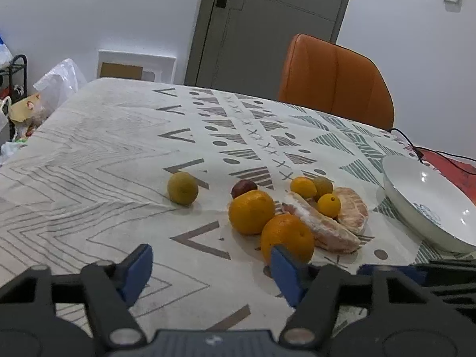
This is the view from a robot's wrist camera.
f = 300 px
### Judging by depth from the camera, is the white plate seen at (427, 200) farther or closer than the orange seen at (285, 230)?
farther

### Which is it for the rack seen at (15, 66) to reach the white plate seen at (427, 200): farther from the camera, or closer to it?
closer

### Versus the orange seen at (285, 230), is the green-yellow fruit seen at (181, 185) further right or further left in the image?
left

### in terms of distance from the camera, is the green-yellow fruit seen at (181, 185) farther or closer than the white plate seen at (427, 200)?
closer

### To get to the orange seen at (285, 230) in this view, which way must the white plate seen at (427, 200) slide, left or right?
left

